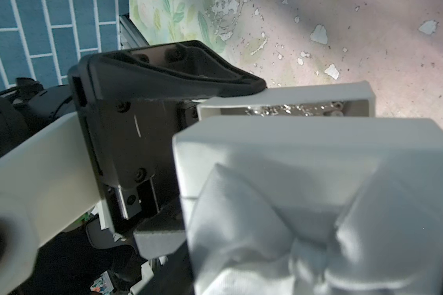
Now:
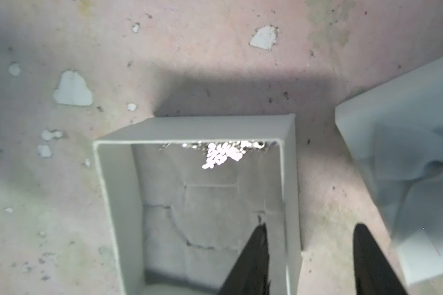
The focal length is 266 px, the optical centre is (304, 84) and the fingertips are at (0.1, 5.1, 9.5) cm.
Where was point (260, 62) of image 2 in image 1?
[422, 41]
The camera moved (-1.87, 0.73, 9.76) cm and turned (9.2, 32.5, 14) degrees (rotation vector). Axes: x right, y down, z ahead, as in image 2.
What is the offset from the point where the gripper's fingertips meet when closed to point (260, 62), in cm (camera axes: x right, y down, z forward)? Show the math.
In image 1: (422, 41)
Lens distortion: small, but non-square pixels can throw off triangulation
Depth ≈ 12.1 cm
Right of the camera = (x - centre x) · depth / focal length = (260 - 304) · 12.1 / 266 = -2.0 cm
Down from the camera = (y - centre y) · depth / focal length = (62 - 84) · 12.1 / 266 = -1.0 cm
Offset = (right, down, depth) - fingertips = (-2.0, -1.0, 12.1) - (0.1, 5.1, 9.5) = (-2.1, -6.1, 2.6) cm
Between the fingers? no
